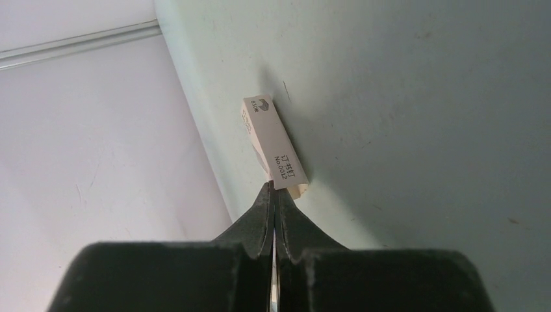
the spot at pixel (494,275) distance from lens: 2.5 in.
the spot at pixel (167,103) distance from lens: 30.1 in.
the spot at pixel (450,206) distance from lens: 2.7 in.
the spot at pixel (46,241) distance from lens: 27.7 in.
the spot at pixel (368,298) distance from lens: 1.2 in.
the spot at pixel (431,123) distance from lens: 2.6 in.
